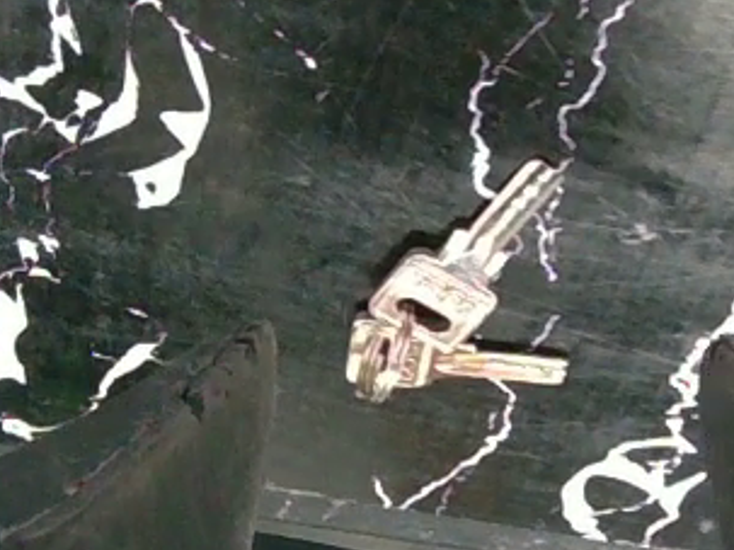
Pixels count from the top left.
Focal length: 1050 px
Between the surface at x=304, y=354 and the surface at x=434, y=95, what's the distance (centimeters)? Roughly is fine. Digits only. Answer: 6
Between the surface at x=219, y=398 and the surface at x=560, y=243, what's the distance (centimeters)? Roughly is fine. Digits only. Answer: 7
Between the surface at x=318, y=248 and the surface at x=182, y=313, what's the distance (centimeters)? Roughly is fine. Digits only. Answer: 3
Depth estimate for the surface at x=318, y=248, please. In centimeters, please. Roughly is fine. Digits only. Answer: 18
I want to know how far the surface at x=560, y=243 is from the camera. In centimeters, please. Roughly is fine. Digits only. Answer: 18
Need depth of the surface at x=182, y=313 from the camera. In centimeters, please. Roughly is fine. Digits only. Answer: 19
Need depth of the surface at x=434, y=95 from the camera. In centimeters, please. Roughly is fine. Digits only. Answer: 16
Estimate the distance from the camera to the surface at x=219, y=398. In centimeters, please. Roughly is fine. Digits only. Answer: 13
